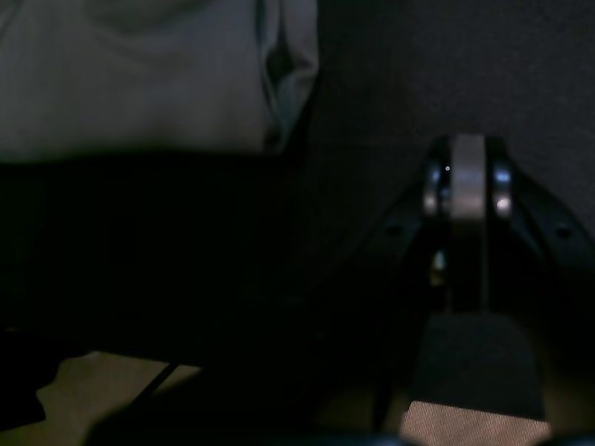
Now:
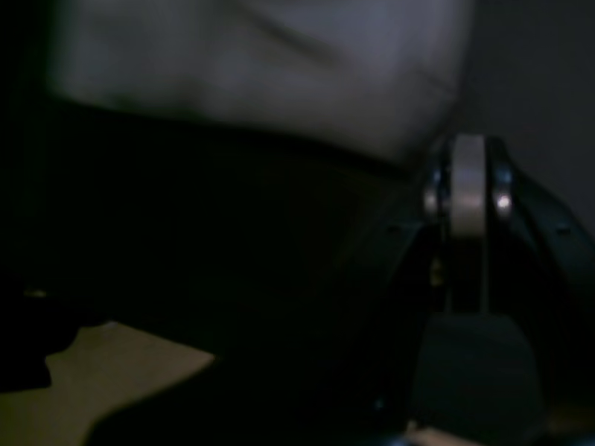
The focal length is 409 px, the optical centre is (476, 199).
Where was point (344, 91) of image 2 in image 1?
[214, 57]
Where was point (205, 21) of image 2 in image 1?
[55, 5]
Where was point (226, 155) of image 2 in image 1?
[104, 146]
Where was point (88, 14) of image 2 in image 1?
out of view
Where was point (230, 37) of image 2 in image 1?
[84, 18]
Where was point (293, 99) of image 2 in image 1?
[162, 74]
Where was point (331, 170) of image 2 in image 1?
[216, 144]
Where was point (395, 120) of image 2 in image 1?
[272, 80]
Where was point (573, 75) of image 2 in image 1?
[451, 3]
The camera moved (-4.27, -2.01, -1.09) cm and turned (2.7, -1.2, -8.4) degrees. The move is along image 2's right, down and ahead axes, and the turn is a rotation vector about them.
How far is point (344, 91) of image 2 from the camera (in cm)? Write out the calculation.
Match in image 1: (214, 57)
Lens distortion: small
Corrected for the turn = (214, 57) rotated by (-2.7, 1.2, 8.4) degrees = (252, 45)
Shift in x = 252 - 344 = -92 px
Pixels from centre = 252 - 476 = -224 px
Depth = (focal length × move right - pixels from centre × move ahead) / shift = (409 × (-4.27) - (-224) × (-1.09)) / (-92) = (-1746.43 - 244.16) / (-92) = -1990.59 / (-92) = 21.6 cm
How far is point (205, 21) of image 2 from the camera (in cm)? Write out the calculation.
Match in image 1: (55, 5)
Lens distortion: too large to triangulate
Estimated depth ≈ 21.7 cm
